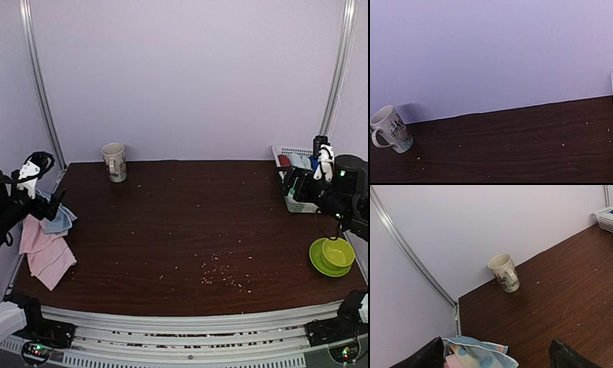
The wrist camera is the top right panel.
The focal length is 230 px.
Question: Guess how far the point at (421, 99) is from the lens.
A. 736 mm
B. 1354 mm
Answer: A

Question: Is the point at (498, 31) at a shallower depth than the point at (576, 156)?
A. Yes
B. No
Answer: B

Question: How far away from the viewer does the point at (583, 168) sit?
A. 409 mm
B. 258 mm
Answer: A

